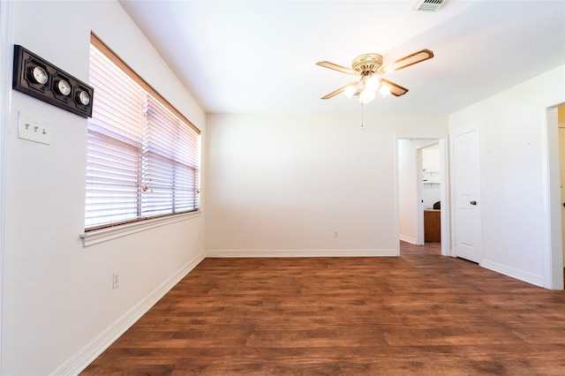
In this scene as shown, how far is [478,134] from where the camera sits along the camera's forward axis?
139 inches

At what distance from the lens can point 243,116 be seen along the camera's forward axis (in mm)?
4055

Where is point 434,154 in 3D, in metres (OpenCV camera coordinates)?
(4.20, -0.91, 6.39)

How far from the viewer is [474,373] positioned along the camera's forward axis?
1.39 metres

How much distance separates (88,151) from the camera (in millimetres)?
1500

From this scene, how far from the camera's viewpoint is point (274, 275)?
3.05 meters

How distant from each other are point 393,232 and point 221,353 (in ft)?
11.3

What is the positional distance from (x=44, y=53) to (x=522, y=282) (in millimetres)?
4813

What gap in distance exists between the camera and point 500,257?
3.19 metres

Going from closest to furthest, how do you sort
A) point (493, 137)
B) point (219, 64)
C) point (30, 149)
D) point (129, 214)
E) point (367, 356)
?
point (30, 149) → point (367, 356) → point (129, 214) → point (219, 64) → point (493, 137)

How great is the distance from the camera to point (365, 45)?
7.04ft

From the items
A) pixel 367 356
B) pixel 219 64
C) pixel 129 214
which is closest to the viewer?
pixel 367 356

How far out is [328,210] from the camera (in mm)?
4062

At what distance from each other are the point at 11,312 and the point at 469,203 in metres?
4.99

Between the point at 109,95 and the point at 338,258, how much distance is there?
3.66 metres

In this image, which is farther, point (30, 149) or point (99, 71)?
point (99, 71)

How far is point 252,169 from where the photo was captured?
404 cm

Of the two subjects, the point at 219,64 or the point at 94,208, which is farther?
the point at 219,64

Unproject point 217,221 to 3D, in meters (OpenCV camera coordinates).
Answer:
(-1.12, 0.57, 4.02)

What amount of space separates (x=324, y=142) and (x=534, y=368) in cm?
337

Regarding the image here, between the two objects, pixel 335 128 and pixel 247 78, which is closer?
pixel 247 78

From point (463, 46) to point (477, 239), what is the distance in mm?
2867

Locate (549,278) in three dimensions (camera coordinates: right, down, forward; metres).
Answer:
(3.02, 1.02, 2.62)
